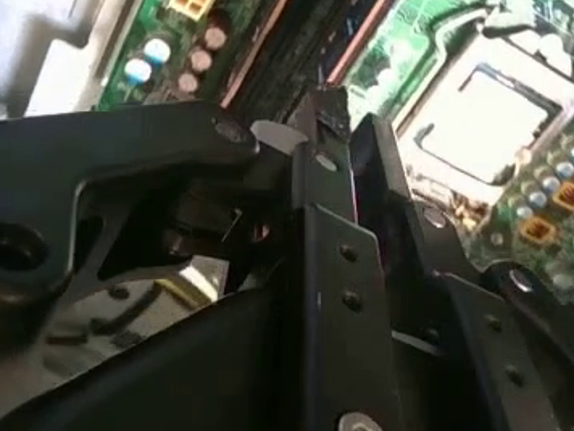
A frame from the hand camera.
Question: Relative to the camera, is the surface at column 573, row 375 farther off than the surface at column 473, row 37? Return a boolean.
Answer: false

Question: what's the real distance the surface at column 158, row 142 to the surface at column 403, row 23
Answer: roughly 12.4 centimeters

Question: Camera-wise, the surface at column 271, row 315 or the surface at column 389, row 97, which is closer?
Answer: the surface at column 271, row 315

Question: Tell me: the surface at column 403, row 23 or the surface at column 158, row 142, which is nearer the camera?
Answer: the surface at column 158, row 142

